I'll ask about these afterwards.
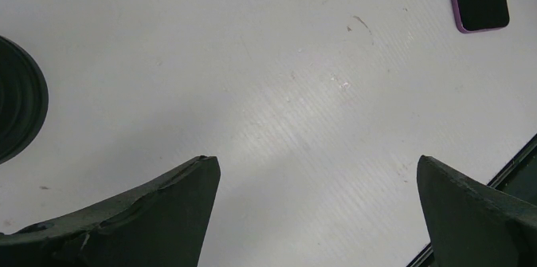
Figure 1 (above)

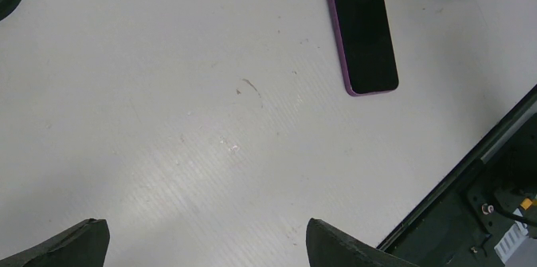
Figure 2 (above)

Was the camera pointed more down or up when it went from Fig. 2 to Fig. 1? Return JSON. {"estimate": "down"}
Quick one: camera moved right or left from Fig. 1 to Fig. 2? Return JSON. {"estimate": "right"}
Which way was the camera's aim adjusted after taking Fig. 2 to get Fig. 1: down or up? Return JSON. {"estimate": "down"}
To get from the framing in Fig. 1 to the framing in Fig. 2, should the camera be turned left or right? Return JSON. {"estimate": "right"}
